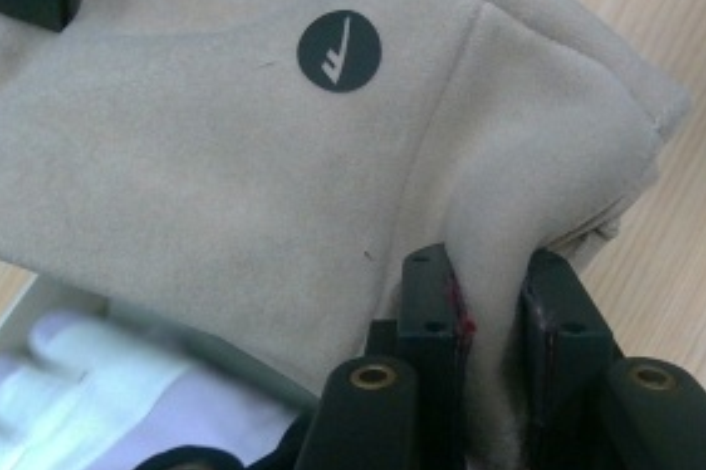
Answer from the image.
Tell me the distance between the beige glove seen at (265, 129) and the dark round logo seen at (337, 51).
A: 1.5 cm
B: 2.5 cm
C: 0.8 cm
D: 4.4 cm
B
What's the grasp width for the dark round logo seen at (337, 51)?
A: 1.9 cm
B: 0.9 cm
A
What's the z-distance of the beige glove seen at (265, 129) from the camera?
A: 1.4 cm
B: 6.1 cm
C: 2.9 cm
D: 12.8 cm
D
